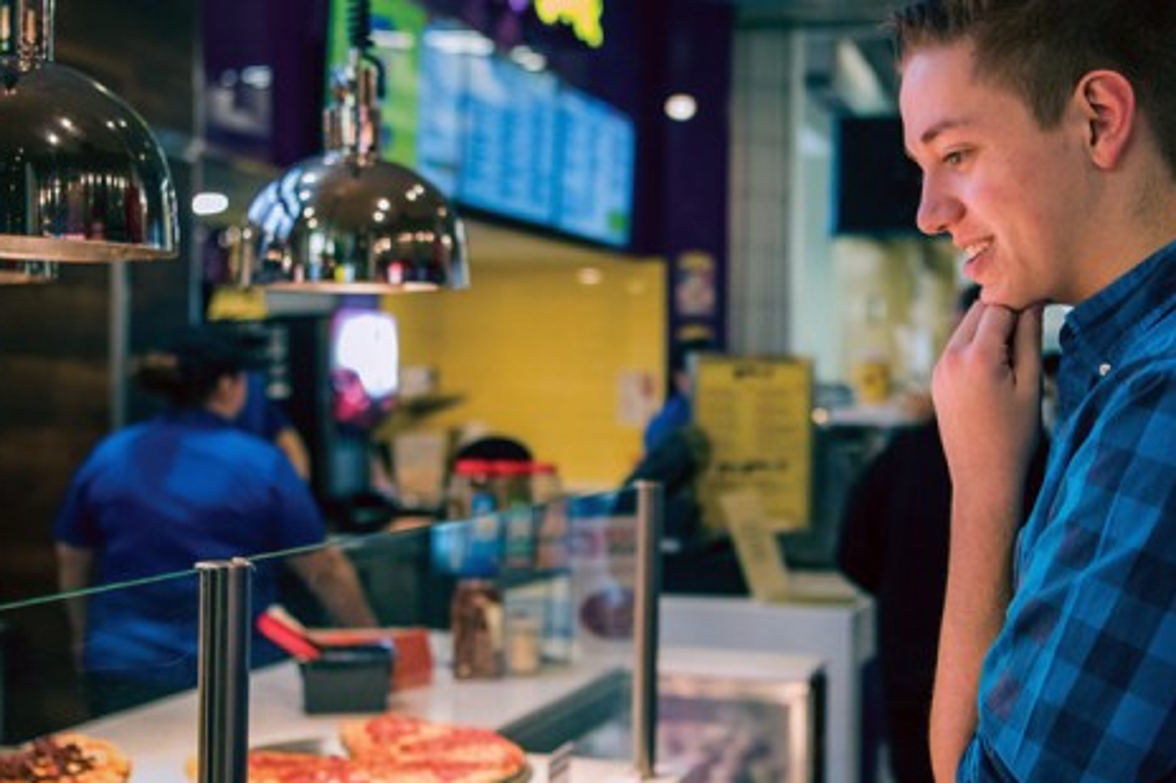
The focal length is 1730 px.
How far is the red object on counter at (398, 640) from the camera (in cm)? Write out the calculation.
Endpoints: (258, 626), (433, 654)
Actual size ≈ 29.6 cm
Apparent size = √((433 − 258)² + (654 − 626)²) = 177 px
Depth = focal length × actual size ÷ apparent size = 1730 × 29.6 ÷ 177 = 289.3 cm
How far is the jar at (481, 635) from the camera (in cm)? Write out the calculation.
Endpoints: (478, 579), (477, 680)
Actual size ≈ 19.0 cm
Apparent size = √((478 − 477)² + (680 − 579)²) = 101 px
Depth = focal length × actual size ÷ apparent size = 1730 × 19.0 ÷ 101 = 325.4 cm
